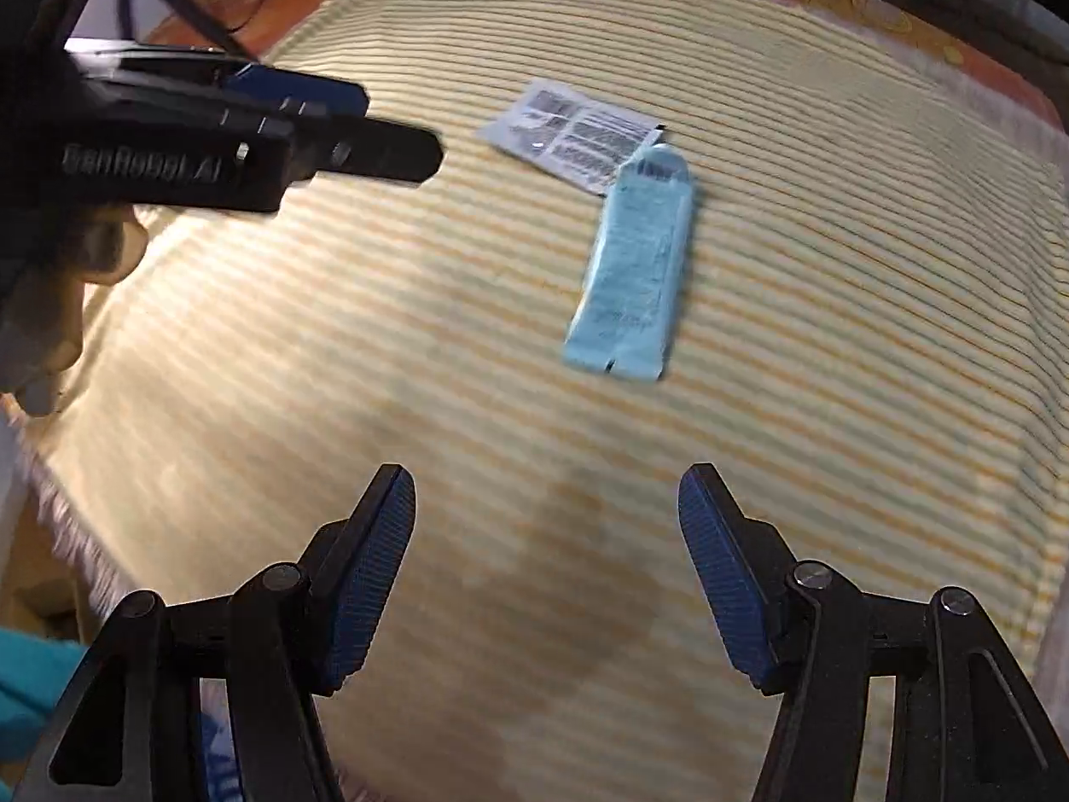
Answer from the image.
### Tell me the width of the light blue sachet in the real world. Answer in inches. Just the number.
1.4

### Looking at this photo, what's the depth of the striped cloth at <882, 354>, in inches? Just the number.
7.2

